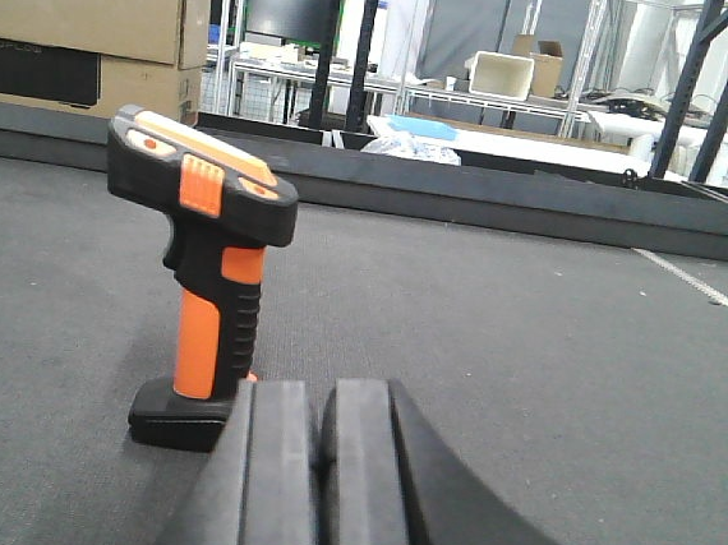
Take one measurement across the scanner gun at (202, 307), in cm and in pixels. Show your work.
Actual size ≈ 18.2 cm
Opposite edges: (202, 132), (202, 448)
Size in pixels = 448 − 132 = 316 px
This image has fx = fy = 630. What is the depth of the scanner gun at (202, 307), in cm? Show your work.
Depth = focal length × actual size ÷ size in pixels = 630 × 18.2 ÷ 316 = 36.3 cm
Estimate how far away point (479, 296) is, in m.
0.681
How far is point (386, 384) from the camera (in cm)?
11.4
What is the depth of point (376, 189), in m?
0.943
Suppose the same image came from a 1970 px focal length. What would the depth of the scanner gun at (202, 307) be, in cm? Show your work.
Depth = focal length × actual size ÷ size in pixels = 1970 × 18.2 ÷ 316 = 113.5 cm
